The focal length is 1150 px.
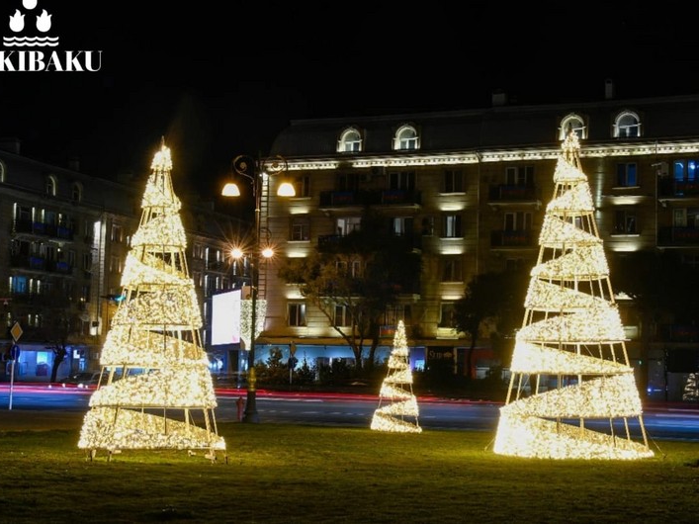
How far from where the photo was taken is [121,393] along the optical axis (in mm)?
19876

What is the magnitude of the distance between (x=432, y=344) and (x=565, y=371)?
153ft

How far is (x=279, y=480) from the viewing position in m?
16.9

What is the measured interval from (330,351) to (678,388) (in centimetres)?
2102

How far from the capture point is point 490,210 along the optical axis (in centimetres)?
6739

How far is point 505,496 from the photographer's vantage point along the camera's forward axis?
50.7ft

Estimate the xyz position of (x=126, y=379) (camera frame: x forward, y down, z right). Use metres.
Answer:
(20.17, 2.05, -3.91)

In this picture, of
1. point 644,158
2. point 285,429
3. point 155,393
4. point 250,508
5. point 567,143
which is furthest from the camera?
point 644,158

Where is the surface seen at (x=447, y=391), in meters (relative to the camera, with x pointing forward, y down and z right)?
(59.96, 6.75, 5.12)

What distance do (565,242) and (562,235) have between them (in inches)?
5.9

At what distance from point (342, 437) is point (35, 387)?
44.2 metres

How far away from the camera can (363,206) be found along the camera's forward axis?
69.5 m

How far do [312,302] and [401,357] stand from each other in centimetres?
3669

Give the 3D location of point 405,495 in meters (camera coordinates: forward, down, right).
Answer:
(15.43, 3.15, 0.76)

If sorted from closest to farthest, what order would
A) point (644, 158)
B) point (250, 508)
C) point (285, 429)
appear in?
point (250, 508), point (285, 429), point (644, 158)

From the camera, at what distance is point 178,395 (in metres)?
19.9

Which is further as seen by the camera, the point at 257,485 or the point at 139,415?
the point at 139,415

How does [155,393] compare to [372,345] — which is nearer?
[155,393]

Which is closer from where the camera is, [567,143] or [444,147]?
[567,143]

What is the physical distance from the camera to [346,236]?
217ft

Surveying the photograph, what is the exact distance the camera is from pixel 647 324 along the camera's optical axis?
198 ft

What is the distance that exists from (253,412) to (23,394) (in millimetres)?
26145

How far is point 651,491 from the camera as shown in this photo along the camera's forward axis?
16.5 meters
